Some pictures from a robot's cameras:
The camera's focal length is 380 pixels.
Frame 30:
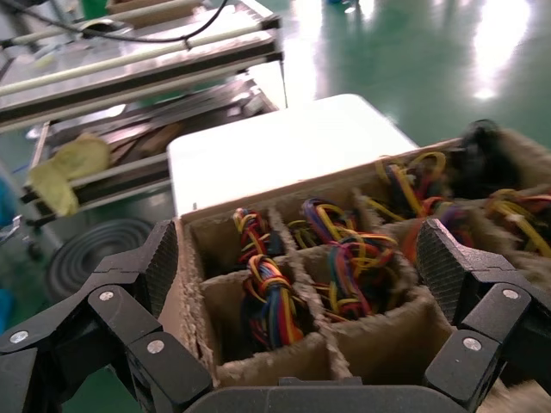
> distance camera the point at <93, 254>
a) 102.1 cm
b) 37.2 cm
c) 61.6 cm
a) 102.1 cm
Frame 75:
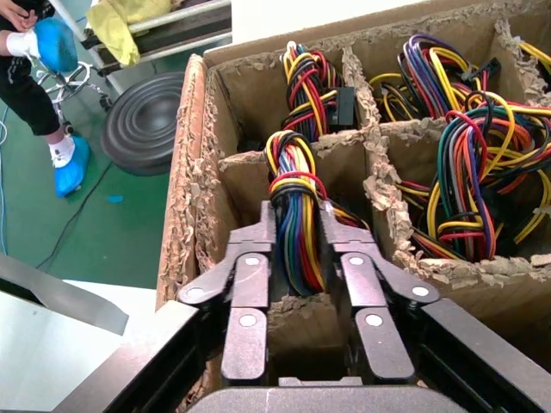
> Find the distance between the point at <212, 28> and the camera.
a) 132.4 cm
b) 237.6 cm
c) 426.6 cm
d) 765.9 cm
a) 132.4 cm
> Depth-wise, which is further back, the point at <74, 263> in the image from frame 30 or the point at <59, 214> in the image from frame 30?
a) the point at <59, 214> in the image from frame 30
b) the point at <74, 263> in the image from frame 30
a) the point at <59, 214> in the image from frame 30
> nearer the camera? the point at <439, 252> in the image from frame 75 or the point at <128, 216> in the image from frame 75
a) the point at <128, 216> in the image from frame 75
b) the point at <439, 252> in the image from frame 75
b) the point at <439, 252> in the image from frame 75
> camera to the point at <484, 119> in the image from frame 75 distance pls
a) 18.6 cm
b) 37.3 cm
a) 18.6 cm
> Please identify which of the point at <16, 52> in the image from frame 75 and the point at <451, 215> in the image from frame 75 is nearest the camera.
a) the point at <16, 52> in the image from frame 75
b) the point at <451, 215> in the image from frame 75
b) the point at <451, 215> in the image from frame 75
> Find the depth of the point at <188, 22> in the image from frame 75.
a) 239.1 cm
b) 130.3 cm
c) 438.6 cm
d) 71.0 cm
b) 130.3 cm
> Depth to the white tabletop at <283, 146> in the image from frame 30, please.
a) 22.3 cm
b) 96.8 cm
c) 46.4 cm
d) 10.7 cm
b) 96.8 cm
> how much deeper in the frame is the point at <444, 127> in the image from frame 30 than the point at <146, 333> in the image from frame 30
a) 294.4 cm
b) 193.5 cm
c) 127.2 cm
b) 193.5 cm
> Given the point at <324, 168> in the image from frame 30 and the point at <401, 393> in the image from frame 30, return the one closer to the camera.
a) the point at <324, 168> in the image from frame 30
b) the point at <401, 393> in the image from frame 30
b) the point at <401, 393> in the image from frame 30
